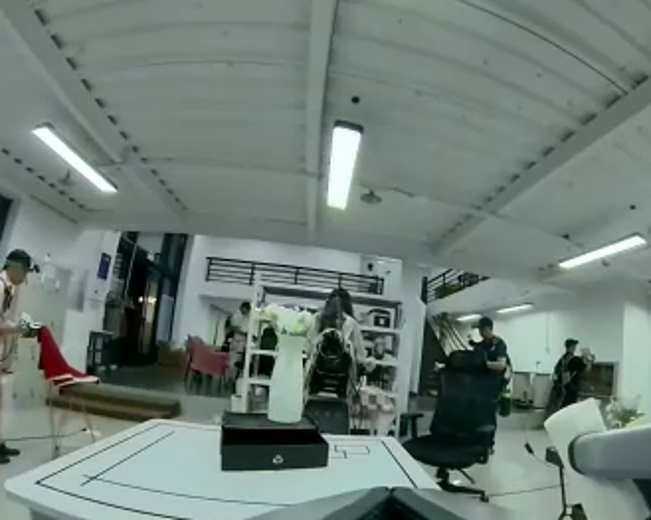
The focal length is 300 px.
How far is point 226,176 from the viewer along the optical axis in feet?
11.86

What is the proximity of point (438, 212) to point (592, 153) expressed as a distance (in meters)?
1.93

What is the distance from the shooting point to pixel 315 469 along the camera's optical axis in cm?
56.4

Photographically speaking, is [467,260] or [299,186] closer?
[299,186]

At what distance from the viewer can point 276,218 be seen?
4594mm

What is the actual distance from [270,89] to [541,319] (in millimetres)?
5848

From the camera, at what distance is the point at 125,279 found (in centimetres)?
561.2

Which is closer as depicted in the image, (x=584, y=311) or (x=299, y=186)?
(x=299, y=186)

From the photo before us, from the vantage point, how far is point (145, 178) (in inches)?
138.25

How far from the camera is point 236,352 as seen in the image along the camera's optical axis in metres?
5.23

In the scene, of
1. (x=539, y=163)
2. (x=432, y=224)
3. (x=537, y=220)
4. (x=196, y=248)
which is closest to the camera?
(x=539, y=163)

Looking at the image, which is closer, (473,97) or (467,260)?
(473,97)

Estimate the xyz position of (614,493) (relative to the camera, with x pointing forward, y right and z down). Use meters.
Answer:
(0.084, 0.164, 0.126)

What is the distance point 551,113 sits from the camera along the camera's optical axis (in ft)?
6.04

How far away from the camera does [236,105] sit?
251.8cm

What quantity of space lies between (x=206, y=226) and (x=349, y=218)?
2.14 meters

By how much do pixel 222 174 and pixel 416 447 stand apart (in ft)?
11.27

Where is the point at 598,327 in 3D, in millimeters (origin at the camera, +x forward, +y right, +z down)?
(3873, 4839, 917)

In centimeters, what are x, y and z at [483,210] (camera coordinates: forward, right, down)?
(309.1, 170.7, -62.6)

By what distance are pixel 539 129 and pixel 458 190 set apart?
1177mm

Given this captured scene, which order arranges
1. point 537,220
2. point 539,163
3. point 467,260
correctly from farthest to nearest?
point 467,260 → point 537,220 → point 539,163

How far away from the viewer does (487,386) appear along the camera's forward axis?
1.80 m

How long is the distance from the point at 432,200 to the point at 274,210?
7.244ft
